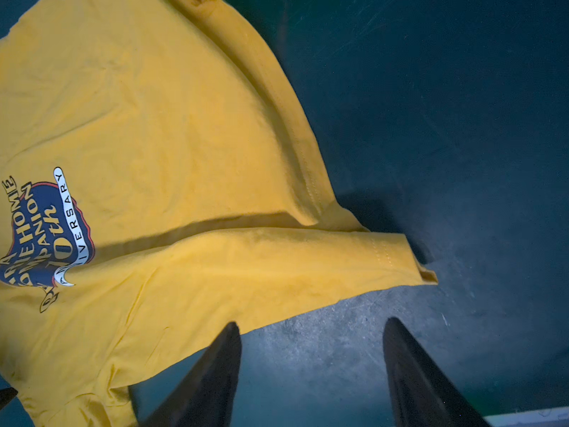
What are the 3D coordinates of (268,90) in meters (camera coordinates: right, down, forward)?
(-0.013, -0.102, 0.209)

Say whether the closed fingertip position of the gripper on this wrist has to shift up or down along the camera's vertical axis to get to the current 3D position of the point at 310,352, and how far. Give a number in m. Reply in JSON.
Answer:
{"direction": "down", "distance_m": 0.074}

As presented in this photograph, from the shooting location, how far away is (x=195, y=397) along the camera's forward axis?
0.213ft

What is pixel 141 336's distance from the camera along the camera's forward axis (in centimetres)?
29.3

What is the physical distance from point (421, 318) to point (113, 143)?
0.346 metres

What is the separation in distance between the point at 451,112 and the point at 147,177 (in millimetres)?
288

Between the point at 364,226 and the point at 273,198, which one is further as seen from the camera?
the point at 273,198

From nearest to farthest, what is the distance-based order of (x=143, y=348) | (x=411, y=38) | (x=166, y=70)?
(x=411, y=38) → (x=166, y=70) → (x=143, y=348)

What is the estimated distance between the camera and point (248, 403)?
25.8 centimetres

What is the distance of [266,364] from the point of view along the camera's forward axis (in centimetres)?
24.5

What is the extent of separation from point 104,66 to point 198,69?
12.5 centimetres

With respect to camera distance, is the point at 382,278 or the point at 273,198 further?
the point at 273,198

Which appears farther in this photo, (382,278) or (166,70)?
(166,70)

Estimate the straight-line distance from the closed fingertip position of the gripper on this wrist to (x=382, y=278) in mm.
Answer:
106

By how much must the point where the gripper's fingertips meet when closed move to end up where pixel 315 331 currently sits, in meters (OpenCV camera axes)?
(0.022, 0.055, 0.126)

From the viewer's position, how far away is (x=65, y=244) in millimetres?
324

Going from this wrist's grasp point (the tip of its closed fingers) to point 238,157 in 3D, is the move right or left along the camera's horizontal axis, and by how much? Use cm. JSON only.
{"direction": "left", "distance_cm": 5.0}

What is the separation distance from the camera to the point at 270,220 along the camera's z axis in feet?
0.725

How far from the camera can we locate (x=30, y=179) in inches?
13.10

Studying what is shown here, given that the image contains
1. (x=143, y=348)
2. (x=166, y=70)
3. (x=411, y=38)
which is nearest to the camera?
(x=411, y=38)

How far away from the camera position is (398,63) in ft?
0.560

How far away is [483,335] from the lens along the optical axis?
0.570ft

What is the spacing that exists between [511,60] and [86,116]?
404 mm

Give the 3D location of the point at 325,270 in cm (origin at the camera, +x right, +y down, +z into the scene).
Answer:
(3.4, 4.2, 19.1)

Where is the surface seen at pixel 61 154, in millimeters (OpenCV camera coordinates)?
(-265, -67, 309)

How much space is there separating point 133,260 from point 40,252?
16.5 centimetres

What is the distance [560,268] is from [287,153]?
215 millimetres
